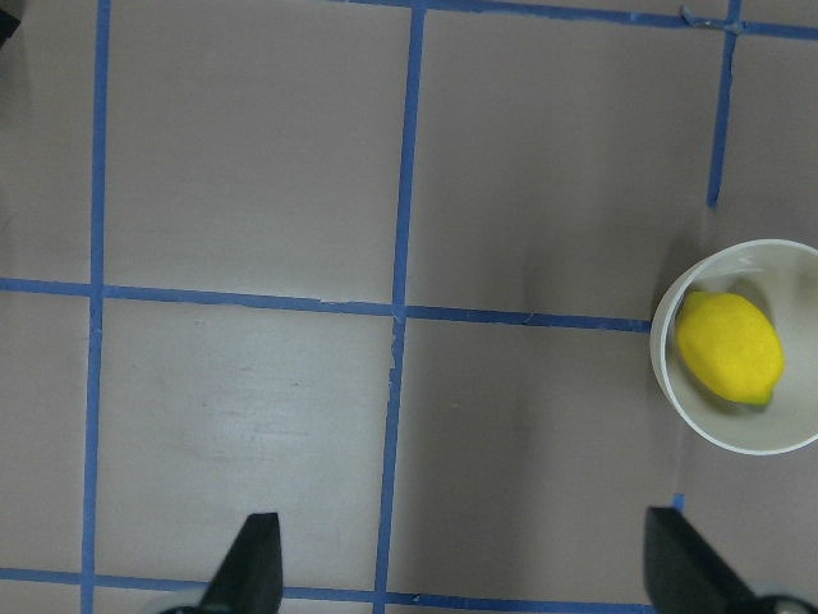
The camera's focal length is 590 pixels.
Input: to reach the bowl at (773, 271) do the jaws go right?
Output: Yes.
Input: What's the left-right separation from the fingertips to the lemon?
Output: Right: 212 mm.
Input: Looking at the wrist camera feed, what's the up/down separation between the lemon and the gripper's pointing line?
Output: Up: 4 mm.
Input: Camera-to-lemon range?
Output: 425 mm.
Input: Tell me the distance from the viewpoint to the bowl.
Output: 451 mm.
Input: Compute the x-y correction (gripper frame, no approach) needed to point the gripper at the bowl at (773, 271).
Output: Right: 261 mm / up: 53 mm.
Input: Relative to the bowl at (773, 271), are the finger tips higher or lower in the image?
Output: Lower.
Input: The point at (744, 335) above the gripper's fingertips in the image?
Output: Yes.
